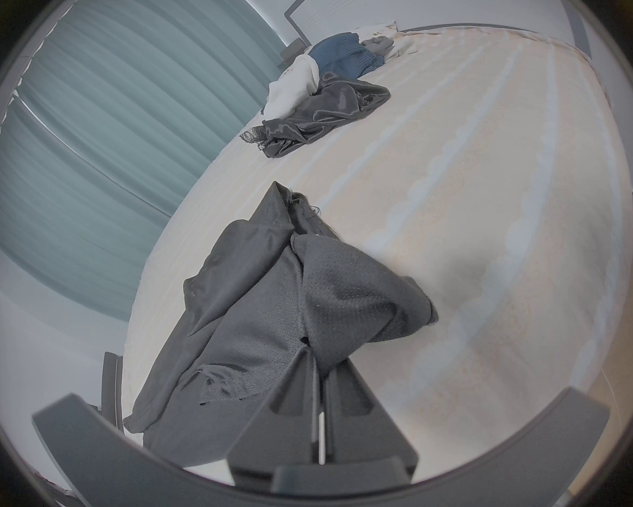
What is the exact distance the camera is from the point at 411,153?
5.52 inches

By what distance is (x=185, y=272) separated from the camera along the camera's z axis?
0.332 meters

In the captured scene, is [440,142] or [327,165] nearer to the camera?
[440,142]

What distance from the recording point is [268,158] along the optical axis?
33.5 cm

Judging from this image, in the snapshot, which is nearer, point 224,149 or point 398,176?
point 398,176

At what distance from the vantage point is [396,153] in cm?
15.1

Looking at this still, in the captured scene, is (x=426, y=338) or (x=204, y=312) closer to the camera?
(x=426, y=338)

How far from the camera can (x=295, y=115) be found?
0.881 feet

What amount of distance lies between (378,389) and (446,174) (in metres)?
0.153

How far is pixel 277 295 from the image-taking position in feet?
0.459

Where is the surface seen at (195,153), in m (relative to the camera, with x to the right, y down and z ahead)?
(-0.949, -0.778, 1.127)

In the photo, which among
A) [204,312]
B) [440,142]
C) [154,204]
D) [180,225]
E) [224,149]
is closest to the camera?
[440,142]

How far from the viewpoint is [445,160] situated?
0.117 meters

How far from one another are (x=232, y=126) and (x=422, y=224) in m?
1.604

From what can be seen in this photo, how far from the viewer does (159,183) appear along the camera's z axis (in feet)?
3.591

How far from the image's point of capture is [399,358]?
83 mm

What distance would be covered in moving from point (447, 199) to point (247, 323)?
7.21 inches

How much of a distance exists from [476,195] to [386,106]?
0.197 metres

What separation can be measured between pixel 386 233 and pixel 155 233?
6.227 feet

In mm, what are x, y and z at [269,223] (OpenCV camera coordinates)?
(-50, -33, 189)

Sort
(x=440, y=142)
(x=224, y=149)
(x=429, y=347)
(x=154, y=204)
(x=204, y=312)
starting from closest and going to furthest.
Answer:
(x=429, y=347) → (x=440, y=142) → (x=204, y=312) → (x=224, y=149) → (x=154, y=204)

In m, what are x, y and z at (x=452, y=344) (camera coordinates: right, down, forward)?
(0.068, 0.045, 0.071)

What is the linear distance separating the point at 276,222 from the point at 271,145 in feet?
0.649
